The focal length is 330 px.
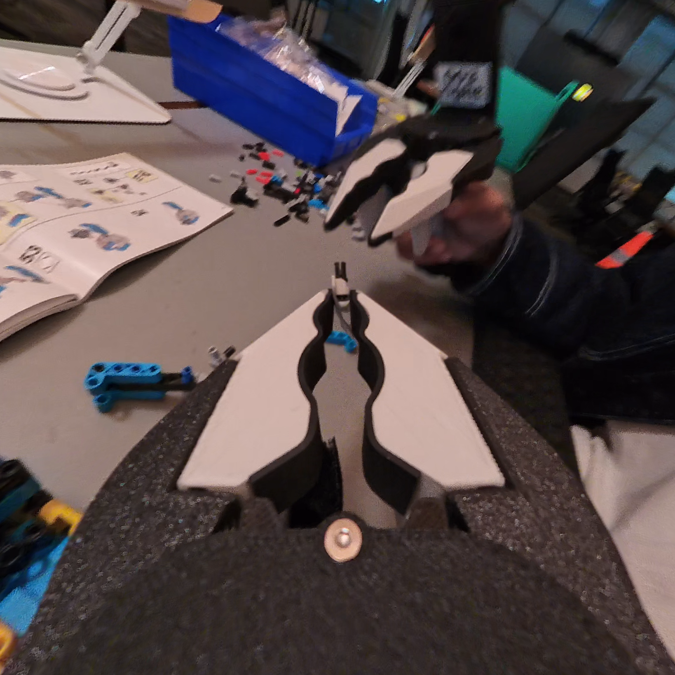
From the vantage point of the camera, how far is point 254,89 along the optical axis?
1.547 feet

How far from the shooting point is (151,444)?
0.073 metres

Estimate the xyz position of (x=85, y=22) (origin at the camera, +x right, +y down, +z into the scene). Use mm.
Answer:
(-1743, -2206, 2280)

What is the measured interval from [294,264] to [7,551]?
0.872 ft

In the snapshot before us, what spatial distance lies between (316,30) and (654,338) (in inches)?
222.18

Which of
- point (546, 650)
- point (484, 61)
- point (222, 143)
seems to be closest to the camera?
point (546, 650)

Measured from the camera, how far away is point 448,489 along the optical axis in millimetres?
63

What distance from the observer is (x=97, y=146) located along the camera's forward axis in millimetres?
336

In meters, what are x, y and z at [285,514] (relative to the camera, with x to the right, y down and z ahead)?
(-0.026, 0.089, 0.174)

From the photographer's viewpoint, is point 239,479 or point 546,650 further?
point 239,479

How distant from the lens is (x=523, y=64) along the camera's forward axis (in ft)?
15.483

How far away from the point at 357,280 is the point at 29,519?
0.959ft

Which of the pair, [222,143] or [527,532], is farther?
[222,143]

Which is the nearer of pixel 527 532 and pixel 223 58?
pixel 527 532

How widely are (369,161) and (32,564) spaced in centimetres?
26.3

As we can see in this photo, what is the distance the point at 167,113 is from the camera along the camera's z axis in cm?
43.8

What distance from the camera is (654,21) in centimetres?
410.1

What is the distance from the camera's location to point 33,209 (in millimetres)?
233

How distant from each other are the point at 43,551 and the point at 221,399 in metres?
0.110

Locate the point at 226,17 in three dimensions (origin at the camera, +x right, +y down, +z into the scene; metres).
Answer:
(-0.183, -0.532, 0.535)

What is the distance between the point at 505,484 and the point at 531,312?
302 mm

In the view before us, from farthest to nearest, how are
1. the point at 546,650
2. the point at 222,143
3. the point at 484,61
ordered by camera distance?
the point at 222,143 → the point at 484,61 → the point at 546,650

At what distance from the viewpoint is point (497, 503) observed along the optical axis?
6.1 centimetres
